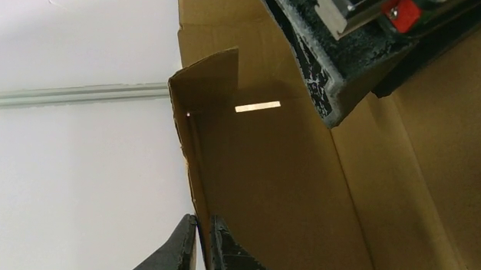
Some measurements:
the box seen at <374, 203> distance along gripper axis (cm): 2.5
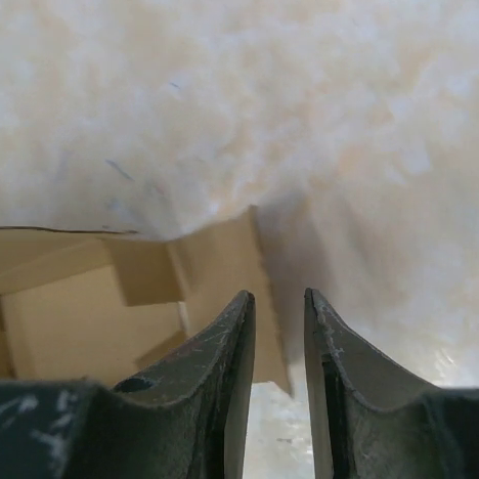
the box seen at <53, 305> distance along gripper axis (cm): 8.7
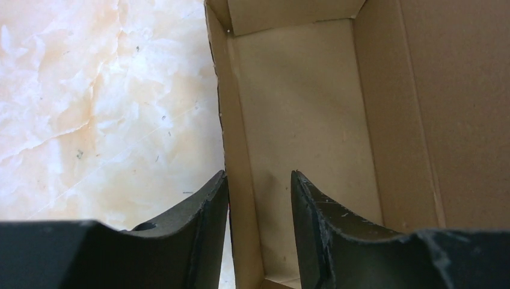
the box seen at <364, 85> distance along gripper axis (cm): 6.0
